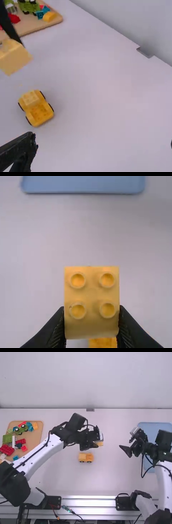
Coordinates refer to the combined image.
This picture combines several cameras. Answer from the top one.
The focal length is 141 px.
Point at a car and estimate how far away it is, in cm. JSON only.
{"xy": [36, 108], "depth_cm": 34.2}
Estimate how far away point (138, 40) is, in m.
0.566
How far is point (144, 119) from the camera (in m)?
0.363
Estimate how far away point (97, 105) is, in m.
0.380
